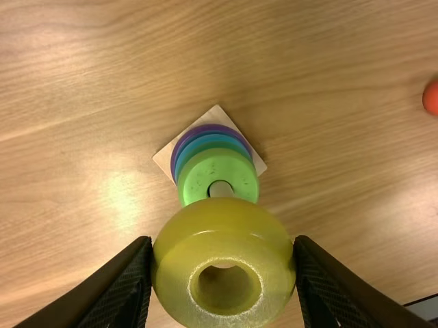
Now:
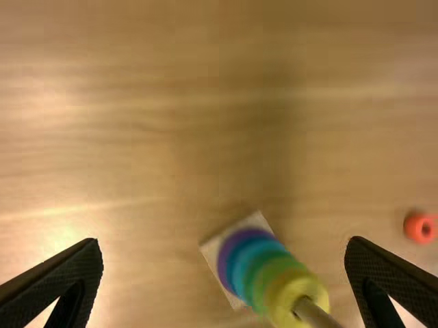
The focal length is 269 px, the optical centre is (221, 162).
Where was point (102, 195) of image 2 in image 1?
[34, 114]
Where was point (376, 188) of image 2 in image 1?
[382, 52]
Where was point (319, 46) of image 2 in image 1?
out of view
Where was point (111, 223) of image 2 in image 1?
[53, 143]
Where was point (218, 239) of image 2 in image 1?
[171, 143]
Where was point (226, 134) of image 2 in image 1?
[161, 13]
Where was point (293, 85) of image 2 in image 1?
out of view
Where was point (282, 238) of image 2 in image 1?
[256, 133]
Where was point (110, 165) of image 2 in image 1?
[31, 79]
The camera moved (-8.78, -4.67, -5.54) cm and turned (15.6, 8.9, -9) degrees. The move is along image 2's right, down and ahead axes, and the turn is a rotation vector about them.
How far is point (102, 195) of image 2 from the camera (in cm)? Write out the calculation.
Match in image 1: (34, 114)
Lens distortion: small
With the camera's turn undone = (34, 114) rotated by (-15.6, -8.9, 9) degrees = (-24, 151)
Shift in x = -24 - 102 = -126 px
Pixels from centre = -24 - 221 = -245 px
Depth = (focal length * move right - pixels from centre * move ahead) / shift = (269 * (-8.78) - (-245) * (-5.54)) / (-126) = (-2361.82 - 1357.3) / (-126) = -3719.12 / (-126) = 29.5 cm
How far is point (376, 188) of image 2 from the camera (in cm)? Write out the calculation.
Match in image 1: (382, 52)
Lens distortion: small
With the camera's turn undone = (382, 52) rotated by (-15.6, -8.9, 9) degrees = (330, 155)
Shift in x = 330 - 376 = -46 px
Pixels from centre = 330 - 221 = 109 px
Depth = (focal length * move right - pixels from centre * move ahead) / shift = (269 * (-8.78) - 109 * (-5.54)) / (-46) = (-2361.82 - (-603.86)) / (-46) = -1757.96 / (-46) = 38.2 cm
